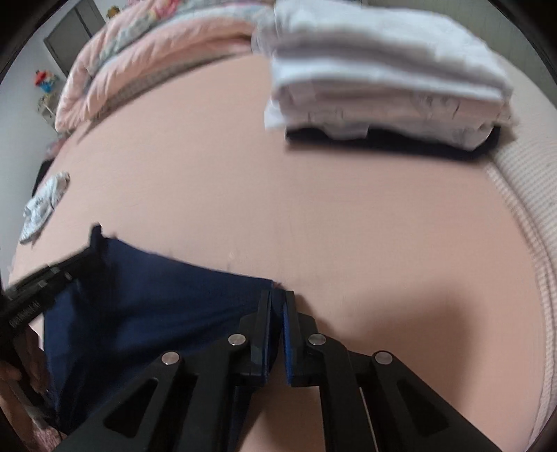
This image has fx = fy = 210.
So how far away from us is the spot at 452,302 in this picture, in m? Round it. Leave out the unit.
0.12
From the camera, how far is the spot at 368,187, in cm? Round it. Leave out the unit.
17
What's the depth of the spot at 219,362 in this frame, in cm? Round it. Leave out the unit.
7
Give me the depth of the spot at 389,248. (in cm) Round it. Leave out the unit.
15
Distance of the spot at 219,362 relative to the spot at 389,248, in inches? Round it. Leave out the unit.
5
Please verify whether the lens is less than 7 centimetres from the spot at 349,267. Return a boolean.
False
